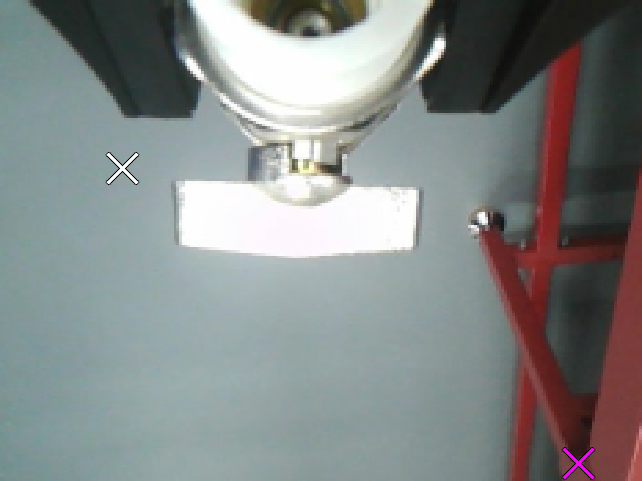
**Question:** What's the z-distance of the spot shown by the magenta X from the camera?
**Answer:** around 0.80m

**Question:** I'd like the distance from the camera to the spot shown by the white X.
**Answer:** around 1.27m

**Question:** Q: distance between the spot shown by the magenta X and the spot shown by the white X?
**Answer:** around 0.95m

